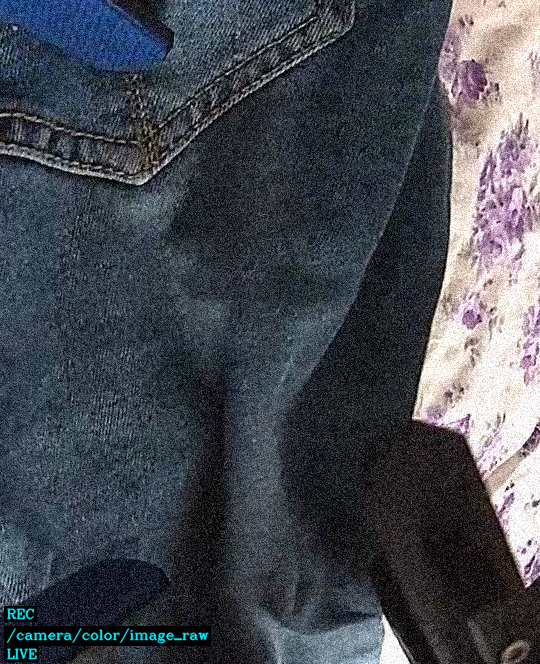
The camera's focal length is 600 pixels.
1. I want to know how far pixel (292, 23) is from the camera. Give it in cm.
11.4 centimetres
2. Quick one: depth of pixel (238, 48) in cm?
11.0 centimetres
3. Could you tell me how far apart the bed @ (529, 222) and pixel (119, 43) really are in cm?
23.9 centimetres
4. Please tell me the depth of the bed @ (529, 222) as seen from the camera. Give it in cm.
27.3 centimetres
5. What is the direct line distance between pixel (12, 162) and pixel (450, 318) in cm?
19.4 centimetres
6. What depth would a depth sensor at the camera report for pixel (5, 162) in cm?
8.7 centimetres
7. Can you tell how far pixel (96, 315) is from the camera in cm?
10.8 centimetres
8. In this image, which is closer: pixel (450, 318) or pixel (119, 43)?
pixel (119, 43)
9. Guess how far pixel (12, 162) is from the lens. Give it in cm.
8.8 centimetres
